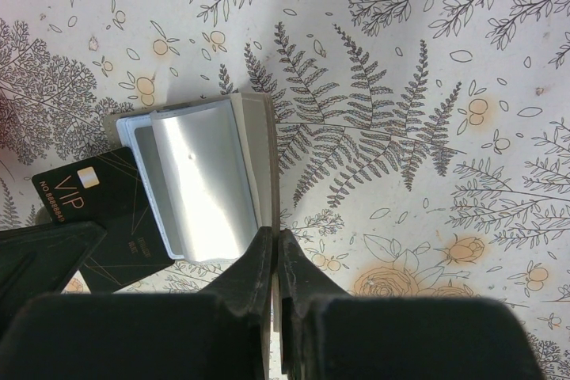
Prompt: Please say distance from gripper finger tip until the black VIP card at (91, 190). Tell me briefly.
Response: 0.12m in a straight line.

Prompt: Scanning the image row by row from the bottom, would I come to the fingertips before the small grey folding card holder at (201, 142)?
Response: Yes.

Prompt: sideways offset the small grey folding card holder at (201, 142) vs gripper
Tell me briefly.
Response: Maybe 0.04m left.

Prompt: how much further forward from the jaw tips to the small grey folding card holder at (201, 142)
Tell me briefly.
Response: Looks like 0.05m.

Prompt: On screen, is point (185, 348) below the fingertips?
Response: Yes.

